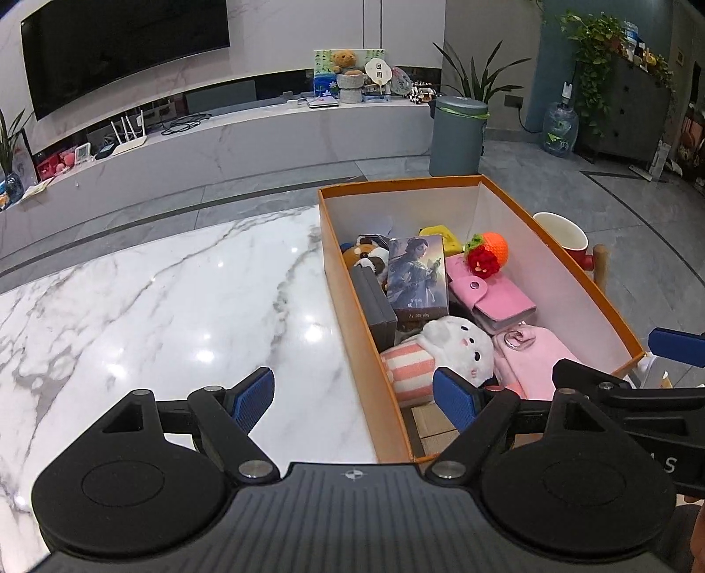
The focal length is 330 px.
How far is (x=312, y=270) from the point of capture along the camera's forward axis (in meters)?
0.409

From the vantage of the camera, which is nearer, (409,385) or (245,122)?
(409,385)

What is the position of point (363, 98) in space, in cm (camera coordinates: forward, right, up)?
(145.9, 4.8, 100.1)

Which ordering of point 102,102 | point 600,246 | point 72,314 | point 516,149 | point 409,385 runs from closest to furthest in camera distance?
point 409,385, point 600,246, point 72,314, point 102,102, point 516,149

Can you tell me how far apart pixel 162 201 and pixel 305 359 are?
58.23 inches

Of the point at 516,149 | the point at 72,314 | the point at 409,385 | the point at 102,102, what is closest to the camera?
the point at 409,385

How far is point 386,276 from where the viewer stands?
1.065 ft

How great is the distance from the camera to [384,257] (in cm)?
33.5

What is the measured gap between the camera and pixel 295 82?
1456 millimetres

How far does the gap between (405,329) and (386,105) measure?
149.4 centimetres

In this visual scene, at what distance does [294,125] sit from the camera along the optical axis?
4.523ft

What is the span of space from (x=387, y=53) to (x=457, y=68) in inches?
15.44

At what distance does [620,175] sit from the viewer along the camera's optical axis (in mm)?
1846

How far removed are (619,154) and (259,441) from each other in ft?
10.120

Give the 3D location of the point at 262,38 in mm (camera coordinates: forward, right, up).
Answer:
(1203, -447, 1257)

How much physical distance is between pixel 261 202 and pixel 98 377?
113.0 cm

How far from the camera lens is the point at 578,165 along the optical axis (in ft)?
5.971

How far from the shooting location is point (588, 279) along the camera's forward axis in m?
0.232

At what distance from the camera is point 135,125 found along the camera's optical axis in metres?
1.244

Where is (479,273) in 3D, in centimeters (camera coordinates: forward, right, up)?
(31.7, 12.7, 2.3)

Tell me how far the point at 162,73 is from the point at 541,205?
1968 millimetres

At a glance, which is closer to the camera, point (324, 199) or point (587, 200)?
point (324, 199)

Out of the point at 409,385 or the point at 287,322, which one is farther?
the point at 287,322
